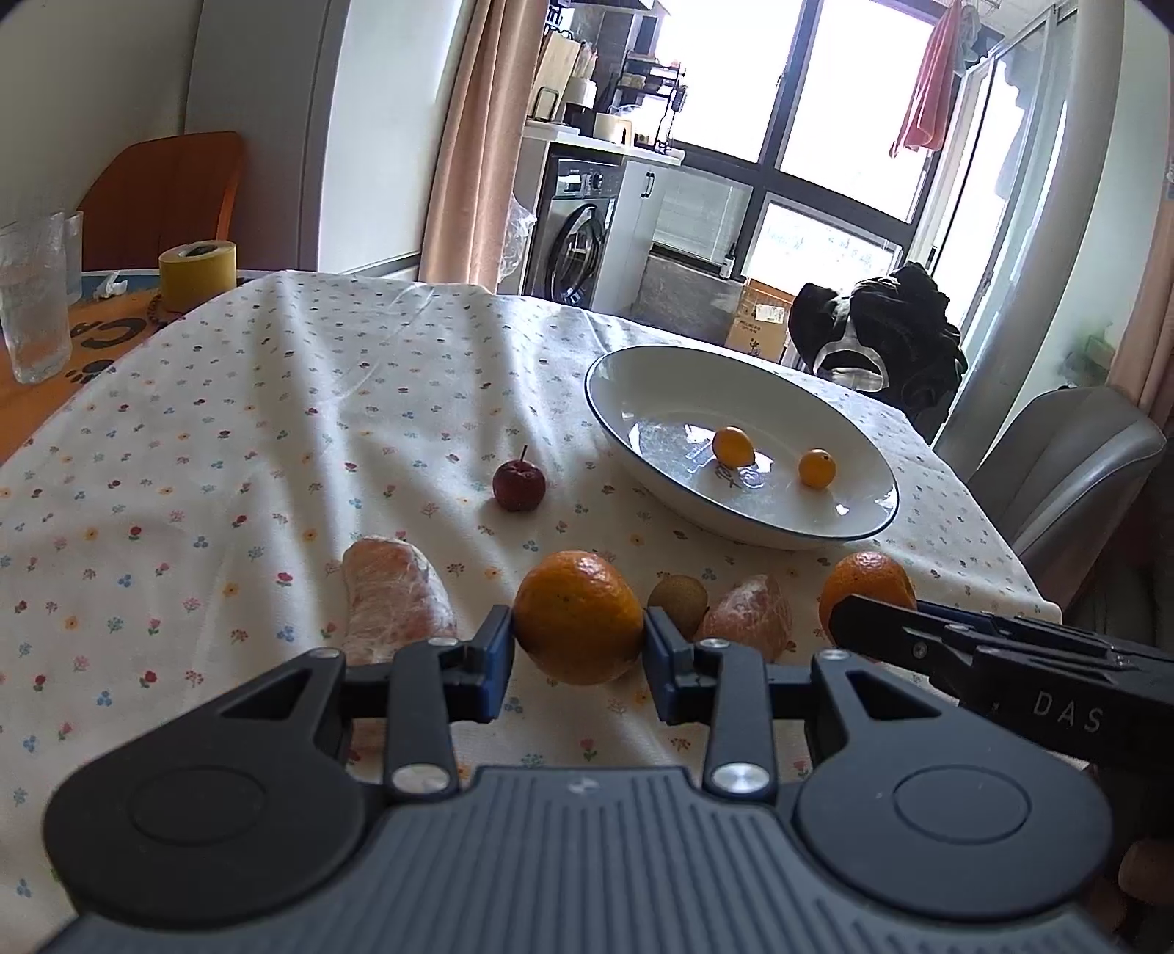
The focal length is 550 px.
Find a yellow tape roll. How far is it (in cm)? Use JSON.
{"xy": [197, 273], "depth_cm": 36.9}
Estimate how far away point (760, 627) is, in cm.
20.9
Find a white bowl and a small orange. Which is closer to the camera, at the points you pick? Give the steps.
White bowl: at (658, 398), depth ≈ 36.6 cm
Small orange: at (577, 614), depth ≈ 13.4 cm
Comparison: 13.4 < 36.6
Closer: small orange
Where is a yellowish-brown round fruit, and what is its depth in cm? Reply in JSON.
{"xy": [731, 445], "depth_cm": 32.5}
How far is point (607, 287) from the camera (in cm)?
232.9
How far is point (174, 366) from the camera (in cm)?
29.6
